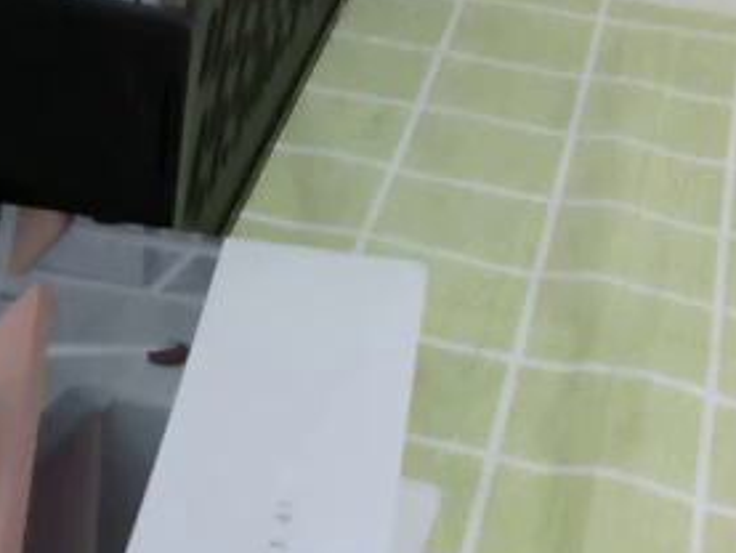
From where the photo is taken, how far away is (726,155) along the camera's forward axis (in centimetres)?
49.2

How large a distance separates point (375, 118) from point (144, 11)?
0.166 metres

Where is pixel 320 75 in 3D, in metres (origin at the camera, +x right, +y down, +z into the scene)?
(-0.015, -0.062, 0.504)

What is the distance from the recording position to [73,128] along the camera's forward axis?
348mm

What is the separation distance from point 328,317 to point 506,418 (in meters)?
0.065

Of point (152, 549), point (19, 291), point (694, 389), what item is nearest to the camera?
point (152, 549)

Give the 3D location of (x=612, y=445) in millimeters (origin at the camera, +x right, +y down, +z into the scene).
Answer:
(56, 39, 376)

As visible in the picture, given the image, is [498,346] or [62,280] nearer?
[62,280]

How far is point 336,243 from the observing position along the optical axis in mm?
433

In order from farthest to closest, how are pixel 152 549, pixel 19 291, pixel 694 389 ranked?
pixel 694 389 > pixel 19 291 > pixel 152 549

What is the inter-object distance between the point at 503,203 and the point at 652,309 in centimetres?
5.7

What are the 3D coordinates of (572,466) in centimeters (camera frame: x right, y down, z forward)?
(4.6, 4.3, 36.8)

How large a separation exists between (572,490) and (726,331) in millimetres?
81

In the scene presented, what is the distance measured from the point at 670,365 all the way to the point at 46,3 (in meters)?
0.177

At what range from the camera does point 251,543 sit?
28.2 cm

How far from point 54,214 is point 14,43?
0.040 m

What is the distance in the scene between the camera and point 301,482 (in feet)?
0.971

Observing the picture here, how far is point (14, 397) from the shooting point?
12.11 inches

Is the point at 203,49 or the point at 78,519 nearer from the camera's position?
the point at 78,519

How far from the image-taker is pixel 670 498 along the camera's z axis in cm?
36.4

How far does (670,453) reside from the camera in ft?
1.234

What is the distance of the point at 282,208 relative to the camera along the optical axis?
0.443 m
